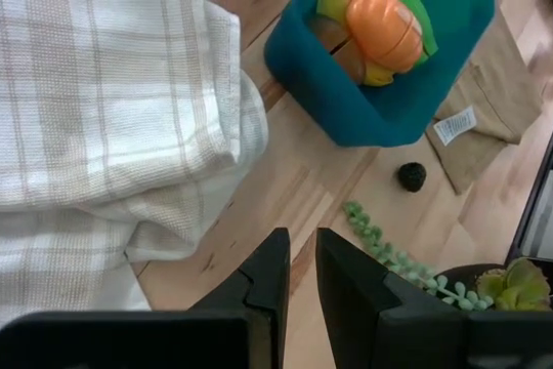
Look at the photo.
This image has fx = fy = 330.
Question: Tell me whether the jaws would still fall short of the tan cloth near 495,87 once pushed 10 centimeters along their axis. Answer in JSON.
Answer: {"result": true}

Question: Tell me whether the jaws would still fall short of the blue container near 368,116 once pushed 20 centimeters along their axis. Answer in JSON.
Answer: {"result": false}

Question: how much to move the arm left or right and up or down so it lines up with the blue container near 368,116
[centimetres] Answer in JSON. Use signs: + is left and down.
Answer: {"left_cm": -4.9, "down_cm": -2.5}

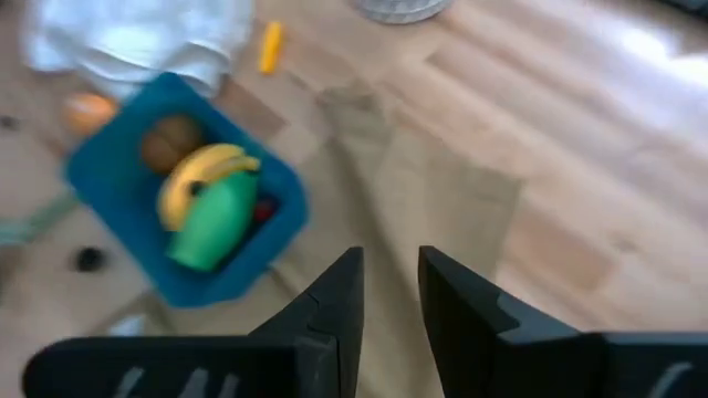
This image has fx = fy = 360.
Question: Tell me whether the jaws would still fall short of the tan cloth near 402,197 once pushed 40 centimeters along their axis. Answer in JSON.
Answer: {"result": false}

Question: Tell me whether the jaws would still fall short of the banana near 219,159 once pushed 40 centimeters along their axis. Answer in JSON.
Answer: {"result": false}

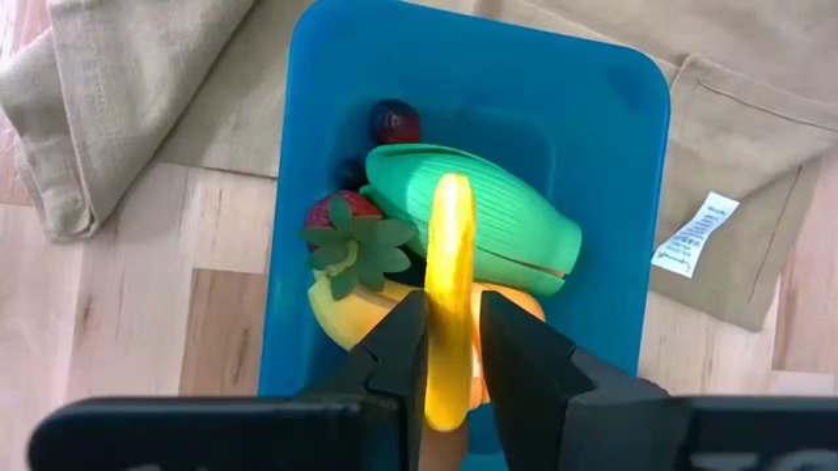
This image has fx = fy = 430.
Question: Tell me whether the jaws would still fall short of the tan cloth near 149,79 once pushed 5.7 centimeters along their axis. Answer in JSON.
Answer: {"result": true}

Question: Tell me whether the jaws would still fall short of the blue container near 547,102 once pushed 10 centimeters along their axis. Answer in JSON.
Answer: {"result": false}

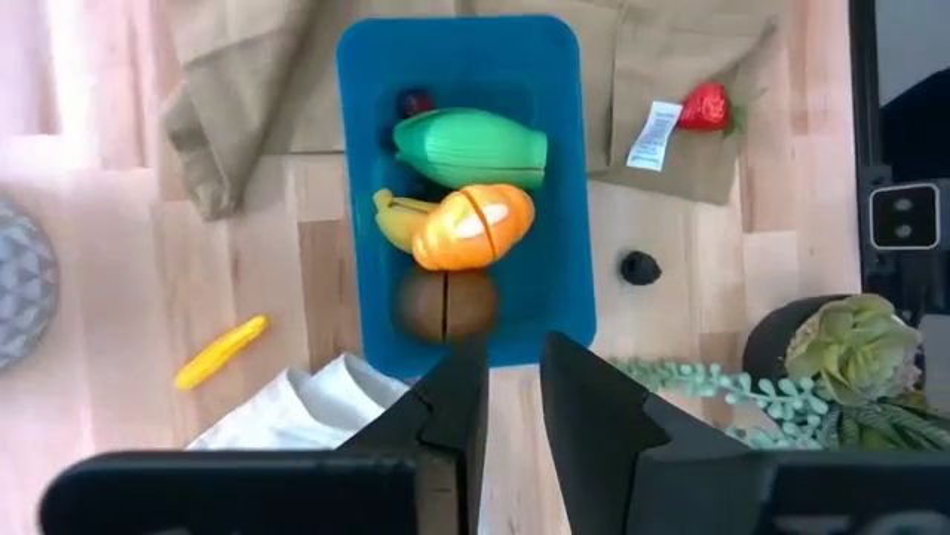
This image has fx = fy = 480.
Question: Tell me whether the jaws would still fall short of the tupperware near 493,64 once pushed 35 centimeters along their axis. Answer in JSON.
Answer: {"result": false}

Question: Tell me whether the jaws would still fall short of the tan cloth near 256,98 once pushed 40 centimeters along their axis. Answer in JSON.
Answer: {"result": false}

